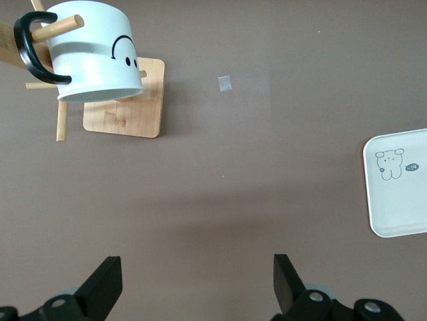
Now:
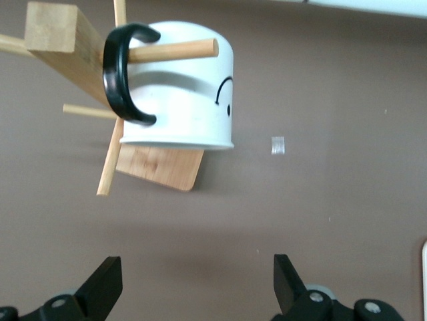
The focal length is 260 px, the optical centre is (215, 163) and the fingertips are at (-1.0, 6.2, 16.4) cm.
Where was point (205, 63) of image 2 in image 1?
[94, 29]
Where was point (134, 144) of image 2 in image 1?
[65, 99]
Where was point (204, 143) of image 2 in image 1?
[111, 88]
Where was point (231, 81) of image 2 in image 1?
[127, 38]
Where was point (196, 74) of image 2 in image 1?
[90, 40]
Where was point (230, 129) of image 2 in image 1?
[135, 75]
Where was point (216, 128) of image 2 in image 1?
[118, 76]
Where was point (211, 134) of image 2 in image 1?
[114, 81]
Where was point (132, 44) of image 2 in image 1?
[37, 27]
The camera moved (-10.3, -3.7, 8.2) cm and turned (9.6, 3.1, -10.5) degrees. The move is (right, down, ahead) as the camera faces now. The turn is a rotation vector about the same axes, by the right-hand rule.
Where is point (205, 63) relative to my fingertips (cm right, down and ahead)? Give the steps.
Match in image 1: (94, 29)
Lens distortion: small
With the camera's turn undone = (94, 29) rotated by (-9.6, -3.1, 10.5) degrees = (108, 58)
Disparity in x = 108 − 205 = -97 px
Pixels from centre = 108 − 215 = -107 px
Depth = (focal length × move right − pixels from centre × move ahead) ÷ disparity = (260 × (-10.3) − (-107) × 8.2) ÷ (-97) = (-2678 − (-877.4)) ÷ (-97) = -1800.6 ÷ (-97) = 18.6 cm
Right of the camera = (x − centre x) × depth ÷ focal length = (205 − 215) × 18.6 ÷ 260 = -0.7 cm
Down from the camera = (y − centre y) × depth ÷ focal length = (63 − 163) × 18.6 ÷ 260 = -7.2 cm
Offset = (right, down, depth) − fingertips = (-0.7, -7.2, 18.6) − (-1.0, 6.2, 16.4) = (0.3, -13.4, 2.2) cm
Is that point where the fingertips would close? no
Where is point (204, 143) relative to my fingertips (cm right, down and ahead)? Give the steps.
Match in image 1: (111, 88)
Lens distortion: small
With the camera's turn undone = (111, 88) rotated by (-9.6, -3.1, 10.5) degrees = (110, 114)
Disparity in x = 110 − 204 = -94 px
Pixels from centre = 110 − 215 = -105 px
Depth = (focal length × move right − pixels from centre × move ahead) ÷ disparity = (260 × (-10.3) − (-105) × 8.2) ÷ (-94) = (-2678 − (-861)) ÷ (-94) = -1817 ÷ (-94) = 19.3 cm
Right of the camera = (x − centre x) × depth ÷ focal length = (204 − 215) × 19.3 ÷ 260 = -0.8 cm
Down from the camera = (y − centre y) × depth ÷ focal length = (143 − 163) × 19.3 ÷ 260 = -1.5 cm
Offset = (right, down, depth) − fingertips = (-0.8, -1.5, 19.3) − (-1.0, 6.2, 16.4) = (0.2, -7.7, 2.9) cm
Is that point where the fingertips would close? no
